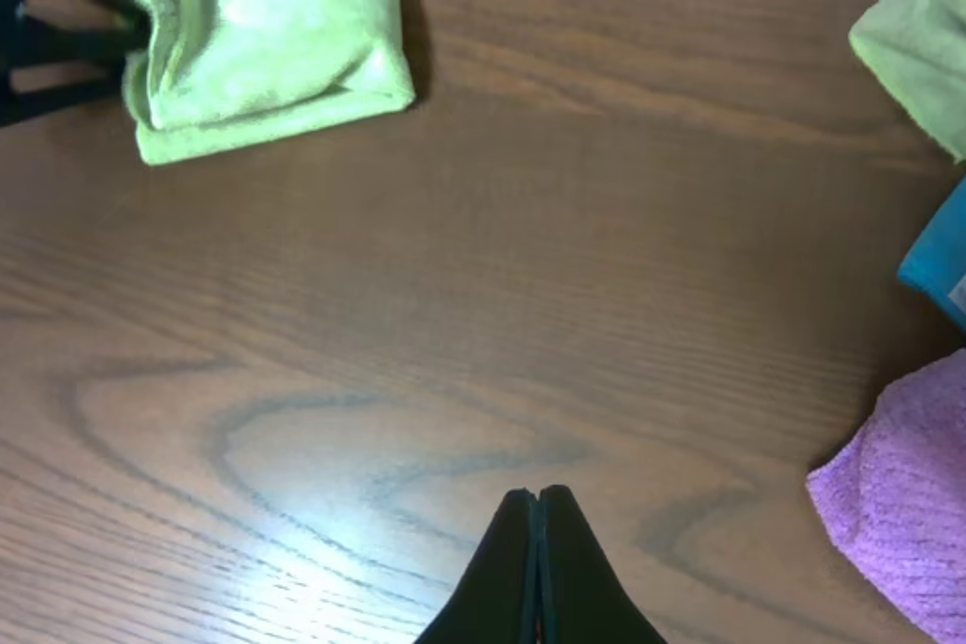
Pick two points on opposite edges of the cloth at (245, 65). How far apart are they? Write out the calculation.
Physical span ~ 15.2 cm
Edges: (125, 86), (400, 39)
Span in pixels = sqrt((400 - 125)**2 + (86 - 39)**2) = 279 px
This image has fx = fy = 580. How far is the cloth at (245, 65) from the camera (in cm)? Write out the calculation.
Distance = focal length * physical span / span in pixels = 580 * 15.2 / 279 = 31.6 cm
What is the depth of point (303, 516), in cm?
29.7
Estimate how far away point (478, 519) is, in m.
0.288
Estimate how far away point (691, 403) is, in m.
0.289
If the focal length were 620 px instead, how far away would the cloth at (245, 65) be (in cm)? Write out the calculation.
Distance = focal length * physical span / span in pixels = 620 * 15.2 / 279 = 33.8 cm
